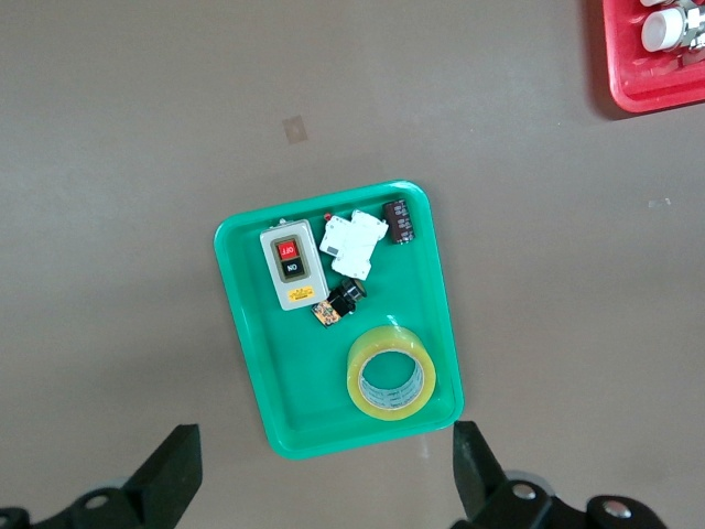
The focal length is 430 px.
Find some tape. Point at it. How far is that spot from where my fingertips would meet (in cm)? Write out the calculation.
Where the fingertips would meet: at (329, 430), depth ≈ 16.4 cm
Tape: at (398, 402), depth ≈ 55.0 cm
Forward = object depth − fingertip depth = 55.0 − 16.4 = 38.6 cm
Right of the fingertips ≈ 6.5 cm
Down from the fingertips ≈ 11.0 cm
Total distance = √(forward² + right² + down²) = √(38.6² + 6.5² + 11.0²) = 40.7 cm
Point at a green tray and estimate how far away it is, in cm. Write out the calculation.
Position in the image: (294, 357)
Opposite edges: (315, 197), (369, 443)
Size in the image = √((369 − 315)² + (443 − 197)²) = 252 px
Real size ≈ 33.2 cm
Depth = focal length × real size / size in the image = 430 × 33.2 / 252 = 56.7 cm
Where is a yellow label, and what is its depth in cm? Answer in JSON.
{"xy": [304, 292], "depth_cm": 50.2}
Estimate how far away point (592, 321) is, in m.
0.578
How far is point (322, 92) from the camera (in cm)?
50.7
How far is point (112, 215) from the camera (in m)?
0.524
